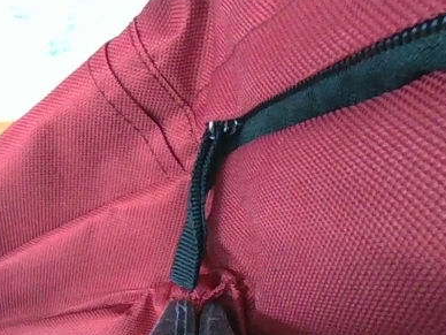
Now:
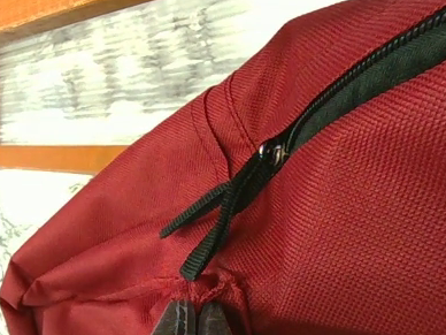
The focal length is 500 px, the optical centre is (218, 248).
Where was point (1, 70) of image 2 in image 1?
out of view
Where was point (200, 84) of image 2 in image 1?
[81, 41]
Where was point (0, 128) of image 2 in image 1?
out of view
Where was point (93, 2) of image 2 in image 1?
out of view
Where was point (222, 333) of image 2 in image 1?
on the gripper
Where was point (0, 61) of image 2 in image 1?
out of view
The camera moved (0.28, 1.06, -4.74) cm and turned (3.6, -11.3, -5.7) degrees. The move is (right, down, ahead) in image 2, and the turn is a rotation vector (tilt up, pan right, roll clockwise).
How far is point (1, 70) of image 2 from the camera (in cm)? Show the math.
Same point in image 1: out of view, so can't triangulate
Depth by eye ≈ 48.2 cm
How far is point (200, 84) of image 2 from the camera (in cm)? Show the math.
Same point in image 1: (81, 41)
Lens distortion: small
Corrected for the turn = (81, 41) rotated by (-3.6, 11.3, 5.7) degrees = (203, 75)
Shift in y = 75 − 84 = -9 px, too small to triangulate
Depth by eye ≈ 30.7 cm
